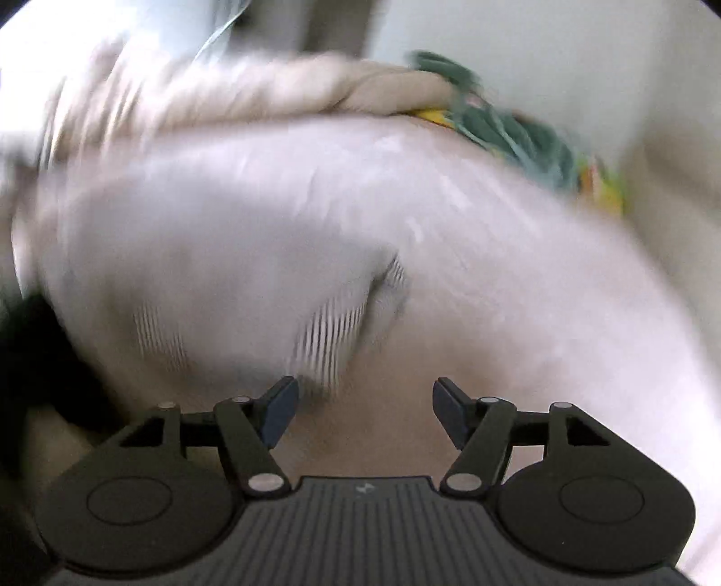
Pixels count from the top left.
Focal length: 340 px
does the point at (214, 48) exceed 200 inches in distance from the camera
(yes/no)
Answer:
no
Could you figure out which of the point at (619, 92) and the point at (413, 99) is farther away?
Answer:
the point at (619, 92)
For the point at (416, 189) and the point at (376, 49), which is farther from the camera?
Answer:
Probably the point at (376, 49).
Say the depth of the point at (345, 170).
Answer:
Estimated at 21.6 inches.
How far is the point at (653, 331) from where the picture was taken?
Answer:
Roughly 16.8 inches.
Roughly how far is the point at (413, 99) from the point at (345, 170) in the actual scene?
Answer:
30.9 inches or so.
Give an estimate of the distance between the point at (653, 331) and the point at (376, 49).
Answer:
roughly 108.2 inches
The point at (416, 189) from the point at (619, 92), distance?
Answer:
About 92.8 inches.
